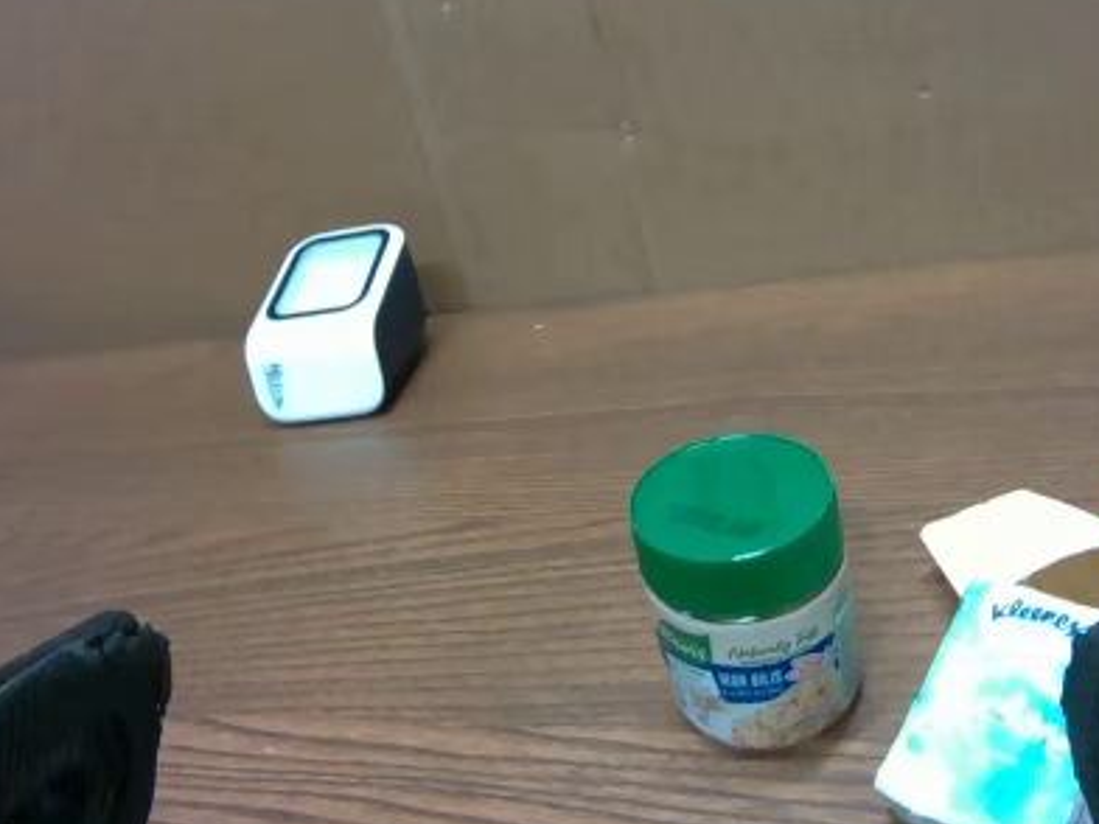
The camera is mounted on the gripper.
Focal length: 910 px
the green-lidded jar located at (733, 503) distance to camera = 28.1 cm
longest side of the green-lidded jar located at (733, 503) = 9.9 cm
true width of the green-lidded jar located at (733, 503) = 6.0 cm
